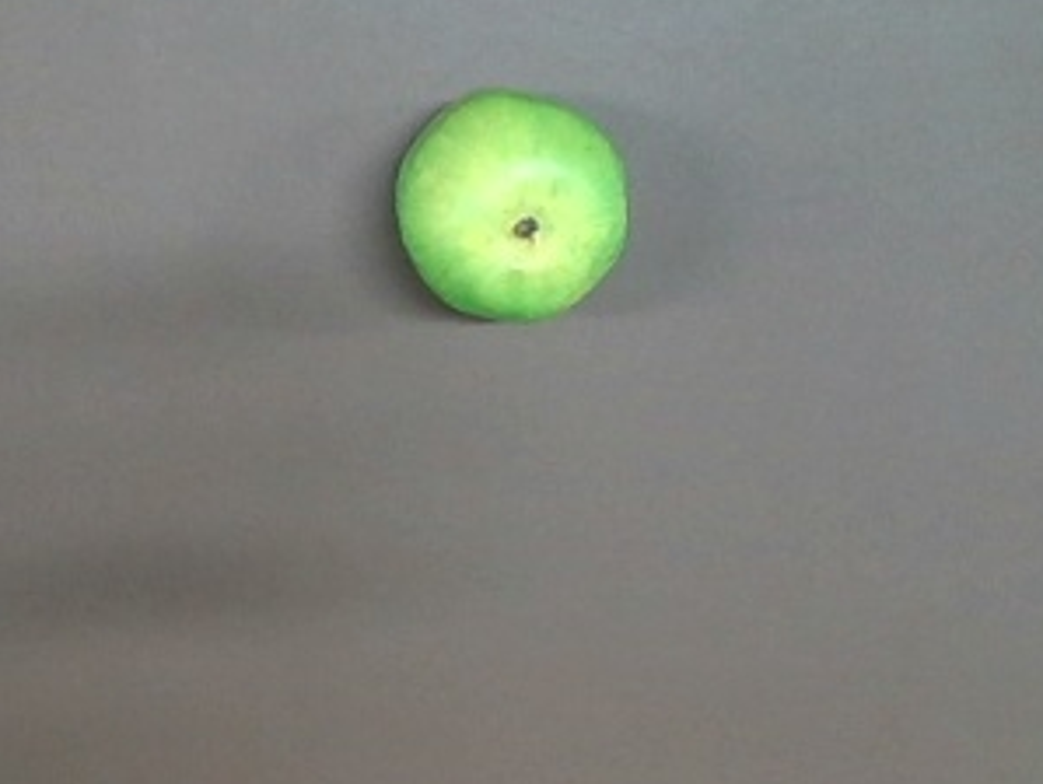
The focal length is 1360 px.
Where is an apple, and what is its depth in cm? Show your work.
Position in the image: (509, 183)
Endpoints: (511, 92), (511, 320)
Apparent size = 320 - 92 = 228 px
Real size ≈ 7.3 cm
Distance from the camera = focal length · real size / apparent size = 1360 · 7.3 / 228 = 43.5 cm
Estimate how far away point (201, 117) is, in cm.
49.2
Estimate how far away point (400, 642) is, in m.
0.561
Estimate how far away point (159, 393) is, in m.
0.529
